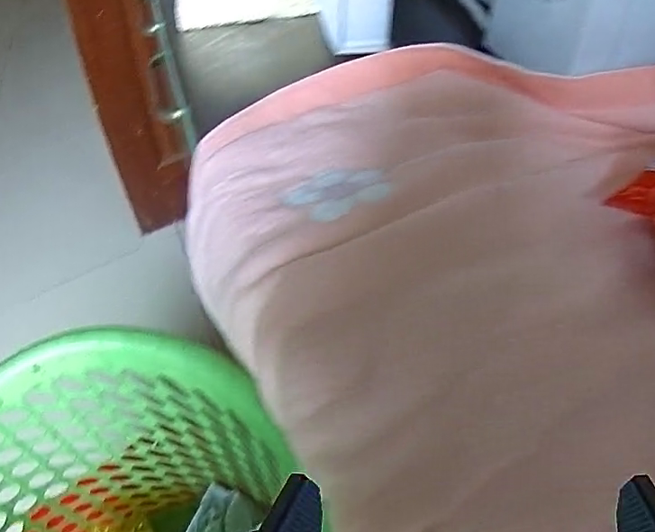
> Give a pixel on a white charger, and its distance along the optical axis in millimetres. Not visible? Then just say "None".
None
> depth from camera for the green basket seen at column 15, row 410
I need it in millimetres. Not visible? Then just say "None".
266 mm
